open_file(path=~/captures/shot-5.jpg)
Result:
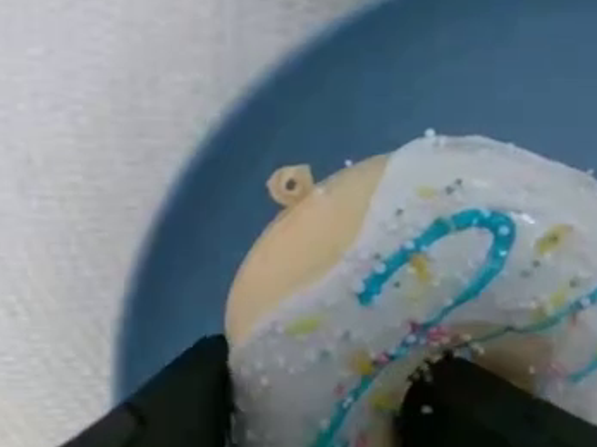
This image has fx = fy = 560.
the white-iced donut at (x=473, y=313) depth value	8.2 centimeters
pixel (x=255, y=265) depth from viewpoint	8.8 centimeters
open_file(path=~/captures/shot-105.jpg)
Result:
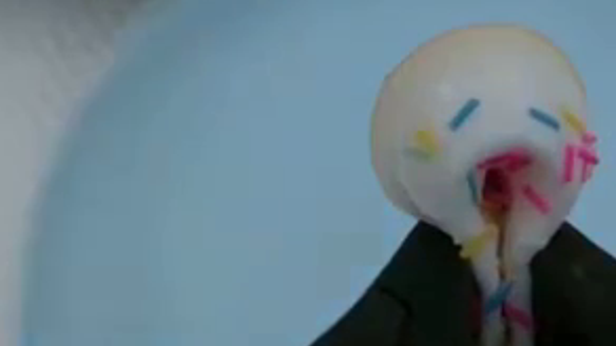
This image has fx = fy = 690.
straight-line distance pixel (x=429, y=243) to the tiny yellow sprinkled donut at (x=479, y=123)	2.3 centimeters
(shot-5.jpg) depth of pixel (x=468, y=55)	12.3 centimeters
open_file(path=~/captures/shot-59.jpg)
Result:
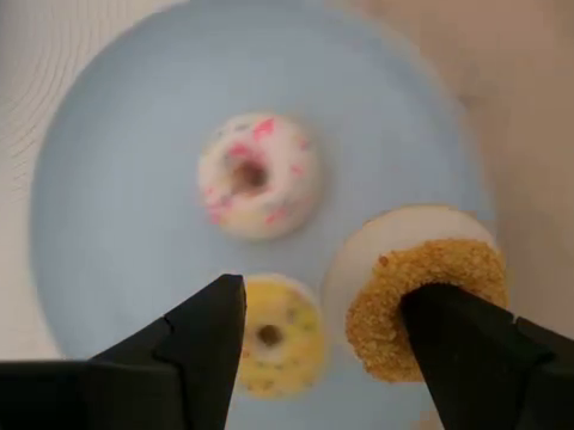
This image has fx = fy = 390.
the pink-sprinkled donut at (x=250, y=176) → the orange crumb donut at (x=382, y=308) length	7.5 centimeters
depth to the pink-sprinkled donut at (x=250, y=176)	15.0 centimeters
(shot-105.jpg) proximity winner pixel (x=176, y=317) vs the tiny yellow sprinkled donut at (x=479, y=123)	the tiny yellow sprinkled donut at (x=479, y=123)
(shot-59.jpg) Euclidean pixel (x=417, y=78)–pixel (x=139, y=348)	13.6 centimeters
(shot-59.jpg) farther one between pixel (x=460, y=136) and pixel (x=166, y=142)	pixel (x=166, y=142)
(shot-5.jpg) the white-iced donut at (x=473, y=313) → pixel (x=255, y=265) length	3.3 centimeters
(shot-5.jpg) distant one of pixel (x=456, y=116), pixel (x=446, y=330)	pixel (x=456, y=116)
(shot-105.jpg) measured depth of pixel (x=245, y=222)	17.2 centimeters
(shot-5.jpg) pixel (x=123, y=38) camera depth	14.5 centimeters
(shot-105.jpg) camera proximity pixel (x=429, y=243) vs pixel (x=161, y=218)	pixel (x=429, y=243)
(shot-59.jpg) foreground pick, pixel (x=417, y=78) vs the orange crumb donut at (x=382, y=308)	the orange crumb donut at (x=382, y=308)
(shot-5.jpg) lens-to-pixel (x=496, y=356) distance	8.5 centimeters
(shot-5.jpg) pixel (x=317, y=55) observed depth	11.6 centimeters
